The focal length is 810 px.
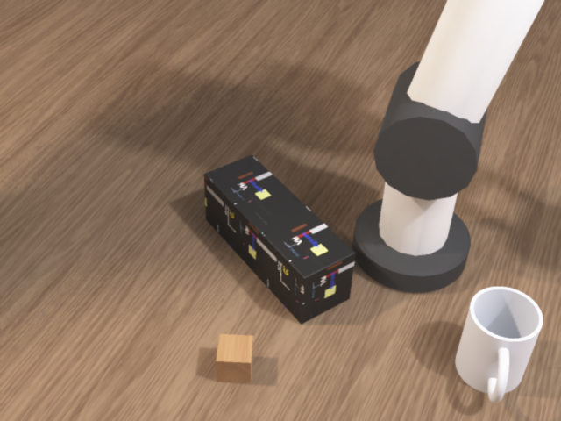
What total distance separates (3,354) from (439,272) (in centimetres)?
47.4

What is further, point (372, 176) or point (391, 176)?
point (372, 176)

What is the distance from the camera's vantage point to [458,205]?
103.6 cm

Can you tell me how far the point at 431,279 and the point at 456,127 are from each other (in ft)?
0.67

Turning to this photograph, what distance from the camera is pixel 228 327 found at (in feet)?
2.88

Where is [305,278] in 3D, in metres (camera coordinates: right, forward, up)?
(0.026, 0.835, -0.070)

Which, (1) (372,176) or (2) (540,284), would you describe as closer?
(2) (540,284)

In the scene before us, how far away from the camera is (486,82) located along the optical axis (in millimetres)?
760

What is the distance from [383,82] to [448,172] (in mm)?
461

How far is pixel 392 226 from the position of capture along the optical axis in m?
0.91

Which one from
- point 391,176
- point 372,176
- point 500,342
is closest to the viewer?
point 500,342

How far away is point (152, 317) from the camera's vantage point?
0.89m

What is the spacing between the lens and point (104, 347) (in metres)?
0.85

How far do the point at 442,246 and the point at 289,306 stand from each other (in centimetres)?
19.0

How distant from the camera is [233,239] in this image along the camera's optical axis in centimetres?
95.2

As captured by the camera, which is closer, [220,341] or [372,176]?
[220,341]

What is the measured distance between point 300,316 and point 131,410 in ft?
0.66

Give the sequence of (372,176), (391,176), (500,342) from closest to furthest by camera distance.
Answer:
(500,342), (391,176), (372,176)

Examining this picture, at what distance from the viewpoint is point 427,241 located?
35.66 inches

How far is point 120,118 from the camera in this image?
3.781 ft

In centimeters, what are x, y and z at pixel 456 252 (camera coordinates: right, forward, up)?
(19.9, 92.4, -4.7)

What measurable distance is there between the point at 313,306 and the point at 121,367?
211 millimetres

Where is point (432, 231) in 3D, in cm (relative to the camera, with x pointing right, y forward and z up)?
(16.7, 89.7, -2.4)
